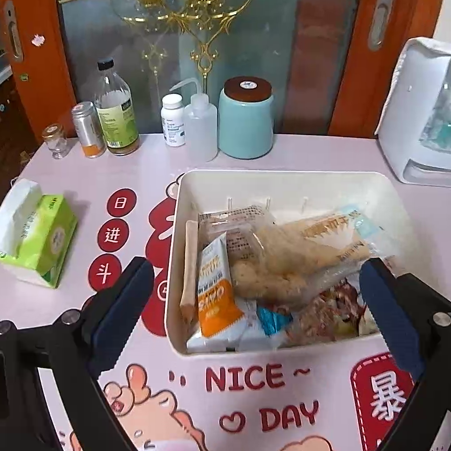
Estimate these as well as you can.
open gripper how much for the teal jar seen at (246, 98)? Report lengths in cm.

9.8

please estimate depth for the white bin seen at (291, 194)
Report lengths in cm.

42.2

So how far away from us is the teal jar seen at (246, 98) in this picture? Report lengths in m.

0.456

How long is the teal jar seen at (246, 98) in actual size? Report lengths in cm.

15.6

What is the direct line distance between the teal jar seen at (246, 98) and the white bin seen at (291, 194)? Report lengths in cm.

18.2

